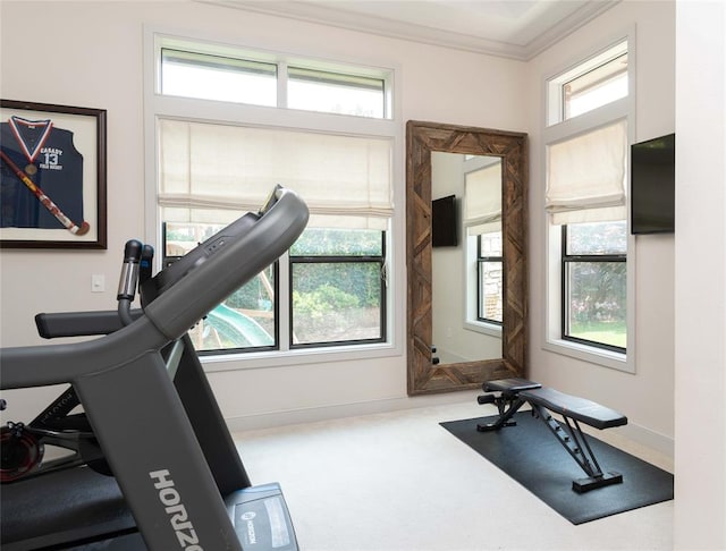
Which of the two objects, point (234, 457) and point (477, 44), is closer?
point (234, 457)

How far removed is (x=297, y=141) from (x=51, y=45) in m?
1.67

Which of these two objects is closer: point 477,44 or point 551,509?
point 551,509

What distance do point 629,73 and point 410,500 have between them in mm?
3141

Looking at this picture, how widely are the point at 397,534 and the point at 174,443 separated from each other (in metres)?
1.45

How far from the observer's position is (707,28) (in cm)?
120

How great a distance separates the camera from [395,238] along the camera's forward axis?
12.4 ft

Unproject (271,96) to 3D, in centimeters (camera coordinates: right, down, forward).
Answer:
(-71, -140, 357)

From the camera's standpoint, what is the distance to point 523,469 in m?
2.69

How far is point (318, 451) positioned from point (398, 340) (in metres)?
1.18

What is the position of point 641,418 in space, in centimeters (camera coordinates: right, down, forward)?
(191, 99, 313)

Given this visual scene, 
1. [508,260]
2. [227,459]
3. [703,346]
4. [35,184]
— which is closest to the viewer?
[703,346]

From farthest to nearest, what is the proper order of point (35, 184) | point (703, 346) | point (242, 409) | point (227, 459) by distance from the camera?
1. point (242, 409)
2. point (35, 184)
3. point (227, 459)
4. point (703, 346)

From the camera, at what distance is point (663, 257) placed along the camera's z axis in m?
2.96

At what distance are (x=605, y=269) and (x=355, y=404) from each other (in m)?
2.23

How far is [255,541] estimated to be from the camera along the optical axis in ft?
5.56

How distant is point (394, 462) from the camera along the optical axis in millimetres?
2838

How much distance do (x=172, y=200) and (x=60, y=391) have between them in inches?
57.8

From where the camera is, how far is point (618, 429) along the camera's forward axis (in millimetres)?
3303

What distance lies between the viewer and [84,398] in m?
1.02

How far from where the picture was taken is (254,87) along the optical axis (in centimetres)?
354

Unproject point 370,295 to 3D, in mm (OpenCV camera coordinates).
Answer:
(63, 168, 3869)
